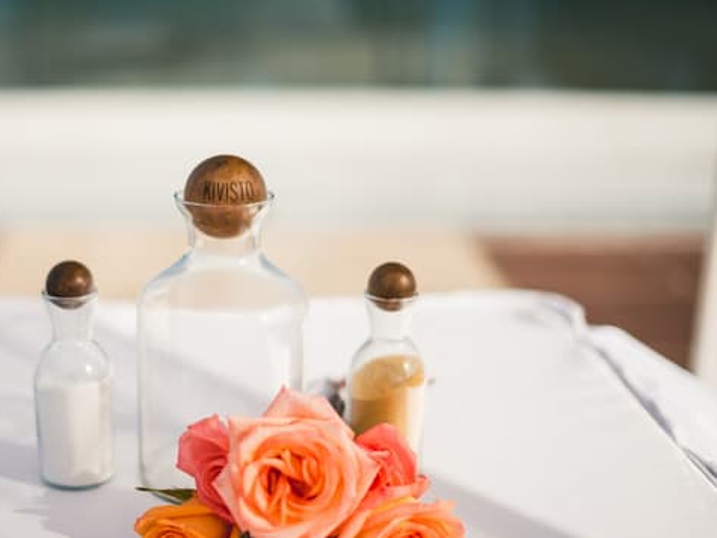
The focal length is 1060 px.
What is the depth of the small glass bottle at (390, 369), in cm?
82.5
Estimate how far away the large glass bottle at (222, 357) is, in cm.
88.8
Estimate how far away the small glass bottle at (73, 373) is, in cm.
82.1
